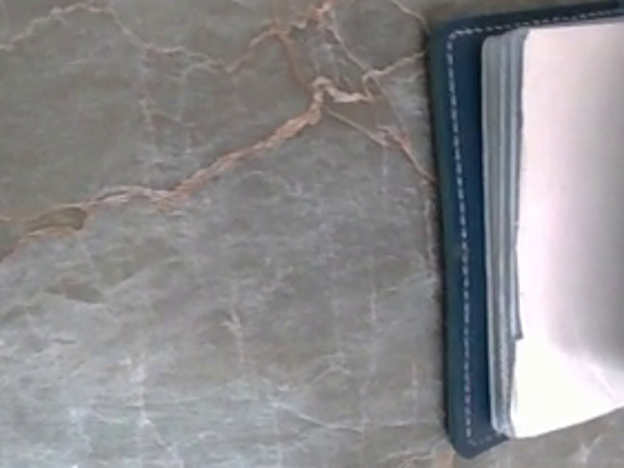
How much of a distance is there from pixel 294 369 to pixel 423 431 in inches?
1.65

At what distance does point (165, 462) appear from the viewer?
0.177 m

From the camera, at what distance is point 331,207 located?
18.6cm

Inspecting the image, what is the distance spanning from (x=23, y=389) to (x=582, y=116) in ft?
0.428

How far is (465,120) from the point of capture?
190 mm

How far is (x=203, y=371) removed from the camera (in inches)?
7.00

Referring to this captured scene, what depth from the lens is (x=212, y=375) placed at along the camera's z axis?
0.179 m

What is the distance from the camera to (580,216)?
200mm

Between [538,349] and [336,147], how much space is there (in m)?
0.068

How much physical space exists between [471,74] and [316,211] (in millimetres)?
45

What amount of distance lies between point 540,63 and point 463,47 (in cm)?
1.7

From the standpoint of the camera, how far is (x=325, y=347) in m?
0.192

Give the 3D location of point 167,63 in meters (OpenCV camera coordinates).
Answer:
(-0.027, -0.032, 0.162)

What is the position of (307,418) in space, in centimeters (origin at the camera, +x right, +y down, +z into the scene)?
(-0.1, 4.1, 19.3)

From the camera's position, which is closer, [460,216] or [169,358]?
[169,358]

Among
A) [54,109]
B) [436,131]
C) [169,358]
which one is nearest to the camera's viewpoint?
[54,109]

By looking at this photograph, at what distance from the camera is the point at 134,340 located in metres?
0.169

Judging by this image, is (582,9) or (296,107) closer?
(296,107)

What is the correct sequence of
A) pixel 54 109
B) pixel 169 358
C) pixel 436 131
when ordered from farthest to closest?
pixel 436 131 → pixel 169 358 → pixel 54 109

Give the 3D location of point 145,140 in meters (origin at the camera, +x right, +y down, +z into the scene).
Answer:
(-0.031, -0.017, 0.163)

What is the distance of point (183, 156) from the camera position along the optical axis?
0.548ft

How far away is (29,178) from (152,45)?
0.033 m

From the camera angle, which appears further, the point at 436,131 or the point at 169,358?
the point at 436,131
